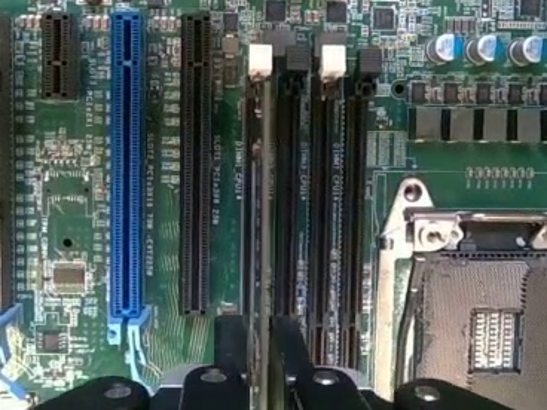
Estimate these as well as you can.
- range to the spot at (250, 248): 0.185 m
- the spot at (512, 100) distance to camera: 0.188 m
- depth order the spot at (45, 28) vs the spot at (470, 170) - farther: the spot at (470, 170)
